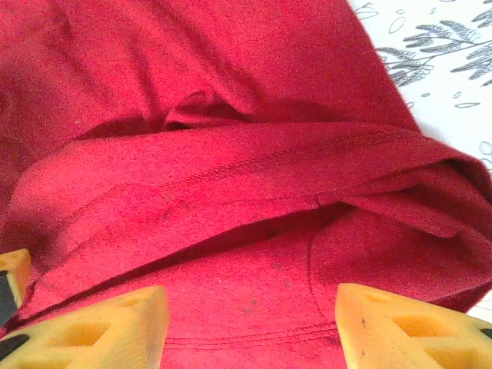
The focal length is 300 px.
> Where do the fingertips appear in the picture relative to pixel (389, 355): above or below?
Above
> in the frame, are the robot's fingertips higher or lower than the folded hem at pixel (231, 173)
Lower
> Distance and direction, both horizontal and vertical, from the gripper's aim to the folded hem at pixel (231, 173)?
Left: 9 millimetres, up: 11 millimetres
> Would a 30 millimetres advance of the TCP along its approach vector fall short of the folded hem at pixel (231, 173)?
Yes
